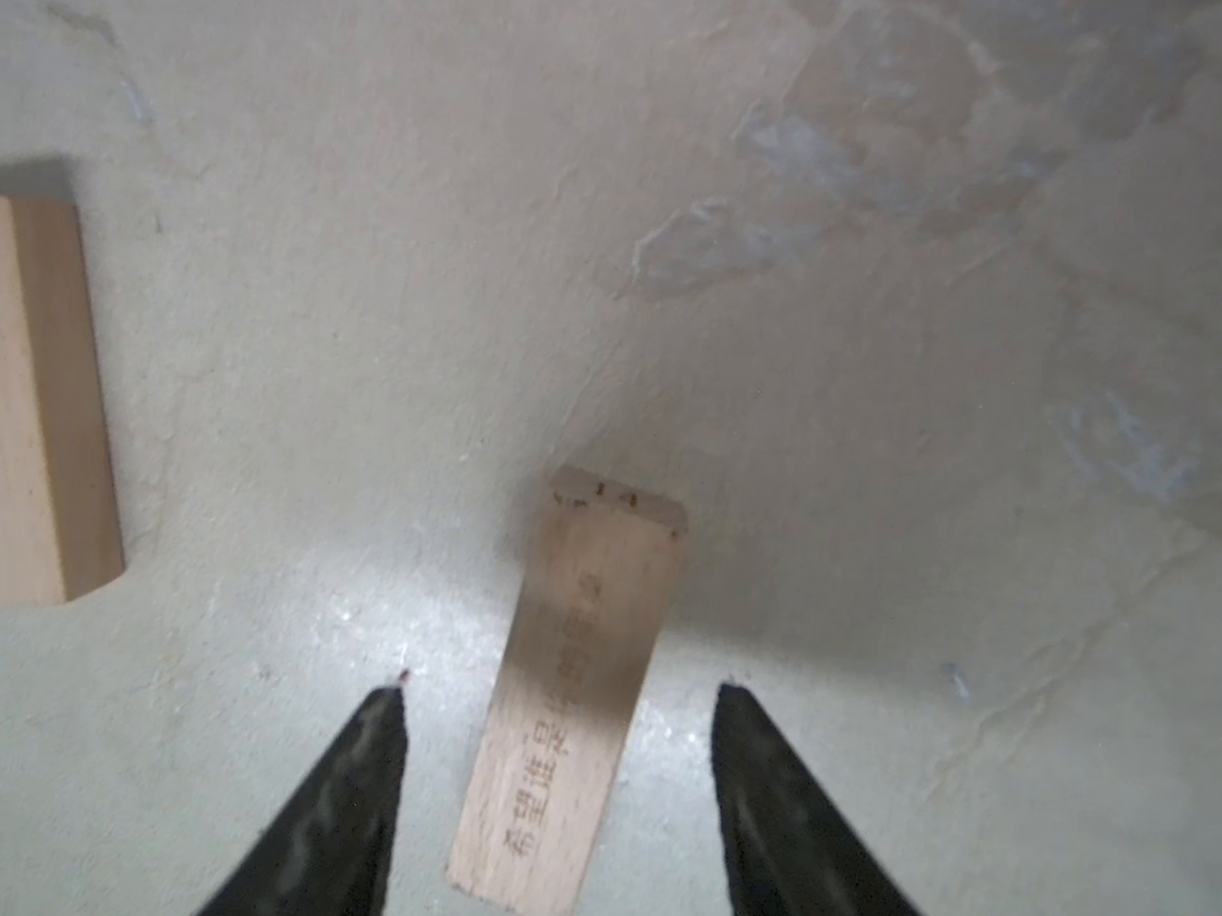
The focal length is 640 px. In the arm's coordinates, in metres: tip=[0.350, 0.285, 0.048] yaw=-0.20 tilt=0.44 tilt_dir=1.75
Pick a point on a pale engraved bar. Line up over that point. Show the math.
Pale engraved bar: pixel (565, 694)
Spot straight below the gripper: (569, 676)
Gap right in the image ≈ 0.000 m
Gap up in the image ≈ -0.003 m
Image right, in the arm's axes = (cos(yaw), sin(yaw)) = (cos(-0.20), sin(-0.20)) = (0.980, -0.199)
Image up, in the arm's axes = (-sin(yaw), cos(yaw)) = (0.199, 0.980)
Move = gap right · image right + gap up · image up = 0.000 · (0.980, -0.199) + (-0.003) · (0.199, 0.980) = (-0.001, -0.003) m
Goal = tip + move = (0.350, 0.285) + (-0.001, -0.003) = (0.349, 0.282) m
Length of the move = √((-0.001)² + (-0.003)²) = 0.003 m
Lined up before moving (within 0.02 m)? 0.003 < 0.02, so yes
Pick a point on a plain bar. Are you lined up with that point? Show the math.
Plain bar: pixel (11, 402)
Spot straight below the gripper: (569, 676)
Gap right in the image ≈ -0.109 m
Gap up in the image ≈ 0.043 m
Image right, in the arm's axes = (cos(yaw), sin(yaw)) = (cos(-0.20), sin(-0.20)) = (0.980, -0.199)
Image up, in the arm's axes = (-sin(yaw), cos(yaw)) = (0.199, 0.980)
Move = gap right · image right + gap up · image up = -0.109 · (0.980, -0.199) + 0.043 · (0.199, 0.980) = (-0.098, 0.064) m
Goal = tip + move = (0.350, 0.285) + (-0.098, 0.064) = (0.252, 0.349) m
Length of the move = √((-0.098)² + 0.064²) = 0.117 m
Lined up (within 0.02 m)? 0.117 ≥ 0.02, so no
